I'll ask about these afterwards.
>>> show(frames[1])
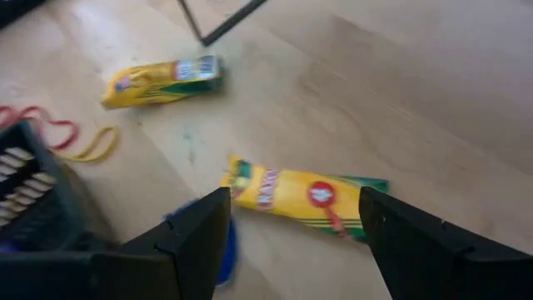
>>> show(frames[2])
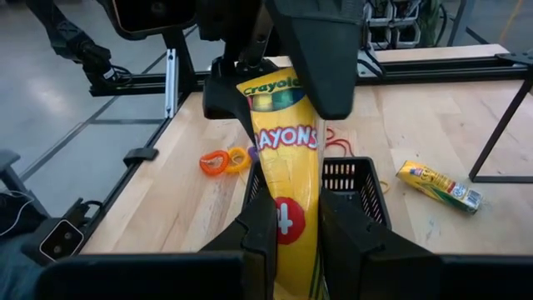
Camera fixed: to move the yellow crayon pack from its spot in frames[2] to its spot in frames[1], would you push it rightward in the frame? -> No.
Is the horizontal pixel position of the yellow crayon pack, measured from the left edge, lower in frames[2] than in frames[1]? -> No.
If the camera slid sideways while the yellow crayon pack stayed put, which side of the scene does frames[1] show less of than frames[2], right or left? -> Left.
